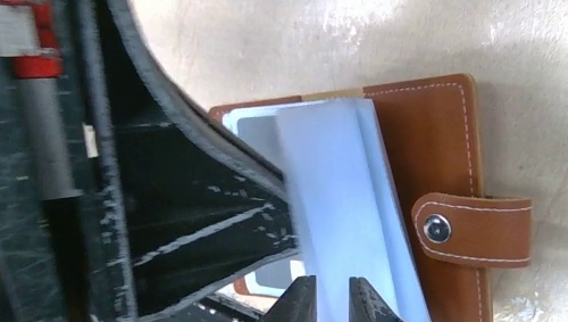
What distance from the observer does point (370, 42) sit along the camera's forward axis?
0.213 meters

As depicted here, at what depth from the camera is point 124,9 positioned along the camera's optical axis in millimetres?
111

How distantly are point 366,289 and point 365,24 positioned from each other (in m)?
0.129

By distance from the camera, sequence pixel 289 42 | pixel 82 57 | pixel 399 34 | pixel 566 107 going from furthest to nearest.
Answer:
pixel 289 42 > pixel 399 34 > pixel 566 107 > pixel 82 57

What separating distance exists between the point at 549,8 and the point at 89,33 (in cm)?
14.9

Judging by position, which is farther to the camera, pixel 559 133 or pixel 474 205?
pixel 559 133

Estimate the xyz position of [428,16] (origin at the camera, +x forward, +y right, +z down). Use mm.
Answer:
(196, 58, -57)

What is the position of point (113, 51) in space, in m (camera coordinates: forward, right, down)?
(0.120, -0.039, -0.025)

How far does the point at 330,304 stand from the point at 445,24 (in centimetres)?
11.9

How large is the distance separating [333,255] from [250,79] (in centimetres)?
13.2

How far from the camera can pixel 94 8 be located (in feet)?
0.368

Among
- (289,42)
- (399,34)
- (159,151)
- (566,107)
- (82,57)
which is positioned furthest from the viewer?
(289,42)

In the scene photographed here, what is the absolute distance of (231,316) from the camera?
11.33 inches

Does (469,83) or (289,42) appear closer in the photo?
(469,83)

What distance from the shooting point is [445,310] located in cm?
16.5

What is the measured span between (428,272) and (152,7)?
0.214 m

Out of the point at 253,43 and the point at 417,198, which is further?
the point at 253,43

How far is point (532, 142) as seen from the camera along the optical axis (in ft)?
0.582

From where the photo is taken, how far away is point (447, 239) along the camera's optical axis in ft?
0.491

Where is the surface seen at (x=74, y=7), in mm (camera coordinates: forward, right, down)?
(107, -42, -31)

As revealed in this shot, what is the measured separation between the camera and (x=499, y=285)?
0.191 m

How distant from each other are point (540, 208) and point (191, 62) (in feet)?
0.628

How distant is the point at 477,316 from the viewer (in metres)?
0.158
